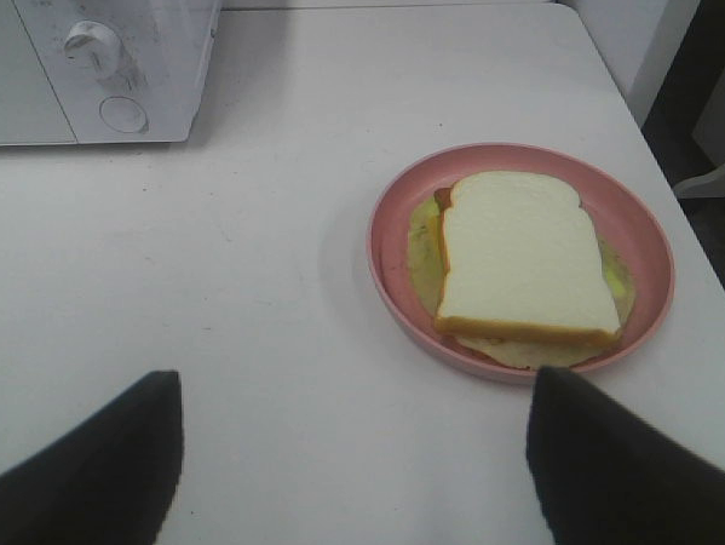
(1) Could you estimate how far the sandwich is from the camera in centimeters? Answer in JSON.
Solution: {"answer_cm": 38.5}
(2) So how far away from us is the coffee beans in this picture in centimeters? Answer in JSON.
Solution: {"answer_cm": null}
